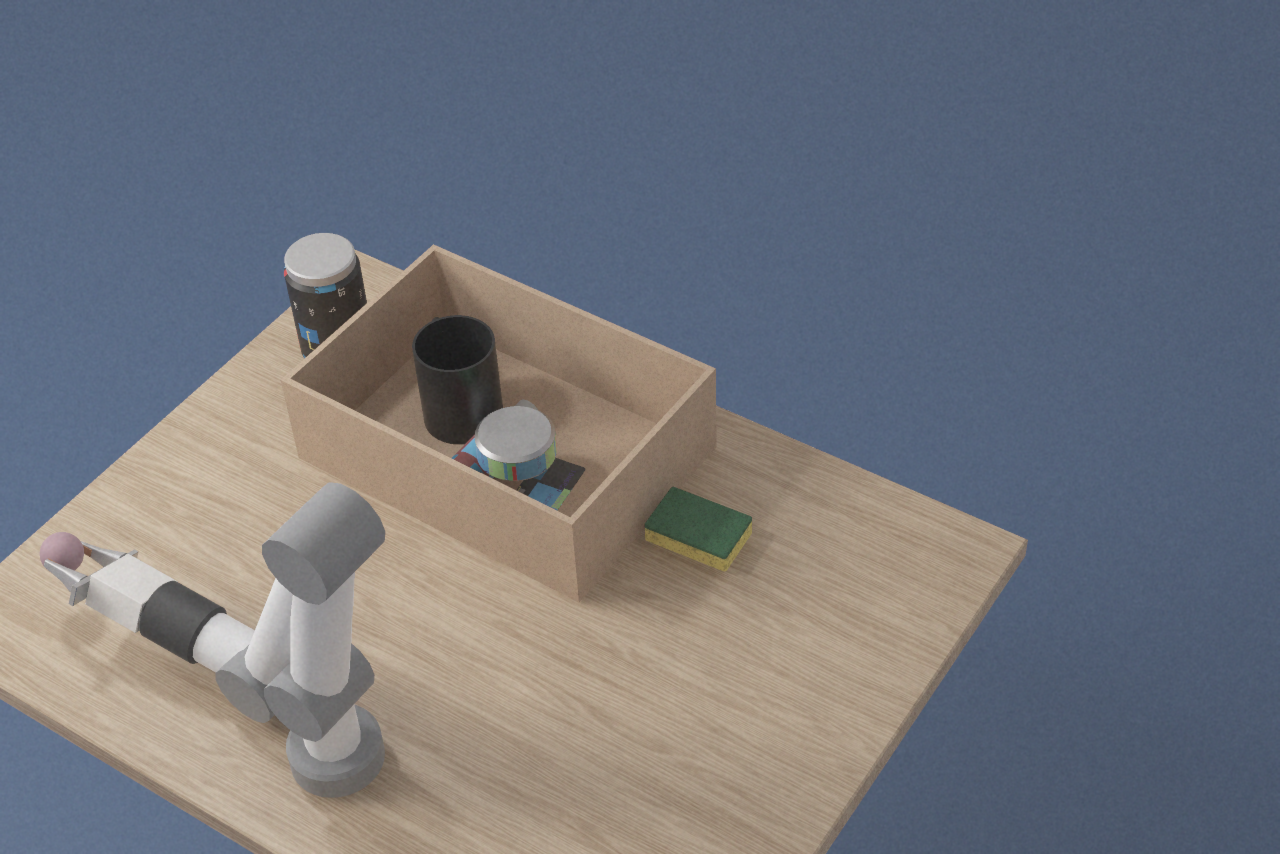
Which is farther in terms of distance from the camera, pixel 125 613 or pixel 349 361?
pixel 349 361

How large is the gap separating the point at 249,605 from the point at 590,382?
0.46 m

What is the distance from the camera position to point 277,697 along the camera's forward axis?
69.11 inches

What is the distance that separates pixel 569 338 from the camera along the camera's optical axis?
2.16 meters

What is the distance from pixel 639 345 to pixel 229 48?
7.386 feet

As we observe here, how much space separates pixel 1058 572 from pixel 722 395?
64.6cm

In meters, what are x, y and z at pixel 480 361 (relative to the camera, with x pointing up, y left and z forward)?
(0.070, 0.170, 2.078)

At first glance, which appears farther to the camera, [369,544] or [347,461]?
[347,461]

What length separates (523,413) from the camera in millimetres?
2064

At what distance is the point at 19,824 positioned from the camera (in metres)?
2.74

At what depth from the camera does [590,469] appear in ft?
6.94

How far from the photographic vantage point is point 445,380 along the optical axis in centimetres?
207.8

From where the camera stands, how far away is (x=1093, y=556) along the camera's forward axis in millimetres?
3010

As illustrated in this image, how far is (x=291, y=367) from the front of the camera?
7.376ft

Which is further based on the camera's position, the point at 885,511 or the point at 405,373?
the point at 405,373

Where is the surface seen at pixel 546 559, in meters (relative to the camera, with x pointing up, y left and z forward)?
(-0.134, 0.095, 1.973)

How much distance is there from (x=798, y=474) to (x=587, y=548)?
0.910 feet
